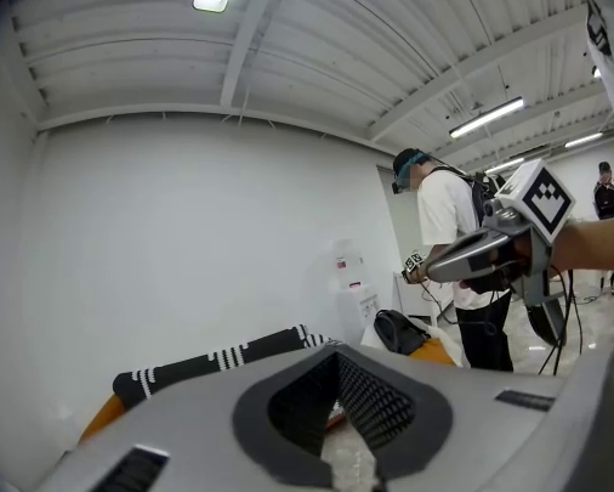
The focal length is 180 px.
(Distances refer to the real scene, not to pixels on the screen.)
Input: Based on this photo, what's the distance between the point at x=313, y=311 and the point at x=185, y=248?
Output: Best guess: 3.8 ft.
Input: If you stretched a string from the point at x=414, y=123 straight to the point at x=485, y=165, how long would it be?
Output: Straight line: 9.0 ft.
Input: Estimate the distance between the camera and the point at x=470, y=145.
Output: Its depth is about 8.0 ft.
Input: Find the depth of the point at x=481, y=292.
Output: The camera is 0.6 ft from the point at x=481, y=292.
